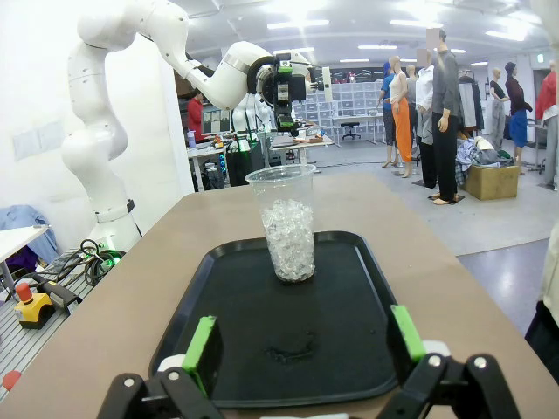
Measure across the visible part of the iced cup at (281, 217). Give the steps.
True size ≈ 14.8 cm
Opposite edges: (281, 166), (281, 279)
Size in the image = 279 − 166 = 113 px
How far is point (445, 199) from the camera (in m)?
2.965
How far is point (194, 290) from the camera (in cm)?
41.6
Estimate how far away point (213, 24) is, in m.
3.903
